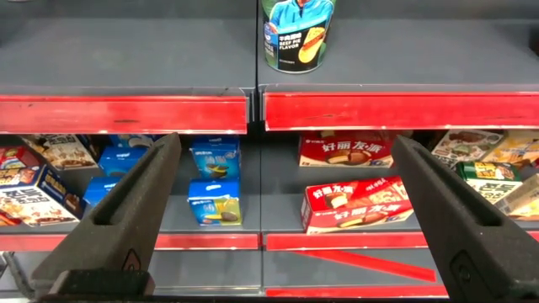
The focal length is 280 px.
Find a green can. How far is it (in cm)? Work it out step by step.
Location: (296, 18)
Edges: (264, 36), (327, 36)
Size in pixels = 327 - 264 = 63 px
Real size ≈ 5.9 cm
Depth = focal length * real size / size in pixels = 280 * 5.9 / 63 = 26.2 cm
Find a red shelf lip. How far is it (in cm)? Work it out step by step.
Location: (300, 110)
Edges: (401, 92), (401, 129)
Size in pixels = 129 - 92 = 37 px
Real size ≈ 3.8 cm
Depth = focal length * real size / size in pixels = 280 * 3.8 / 37 = 28.8 cm
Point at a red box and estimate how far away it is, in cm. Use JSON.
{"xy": [354, 204], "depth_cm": 49.6}
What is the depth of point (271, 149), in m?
0.69
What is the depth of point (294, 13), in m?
0.24
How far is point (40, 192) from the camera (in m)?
0.48
